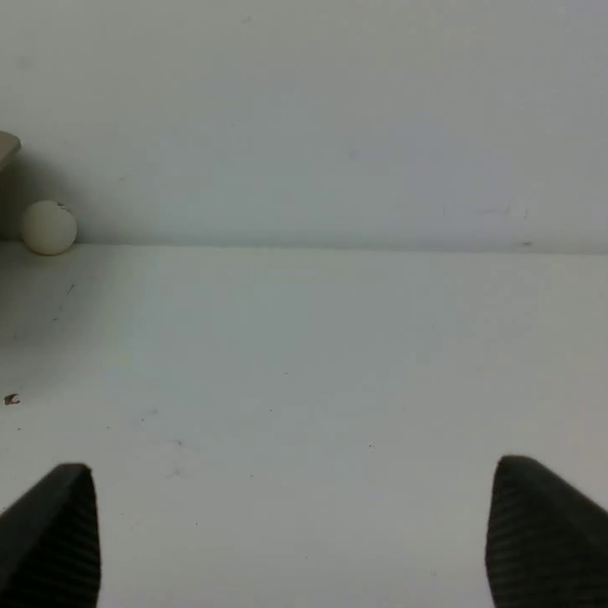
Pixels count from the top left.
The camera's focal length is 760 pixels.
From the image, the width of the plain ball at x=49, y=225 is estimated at 1.6 in.
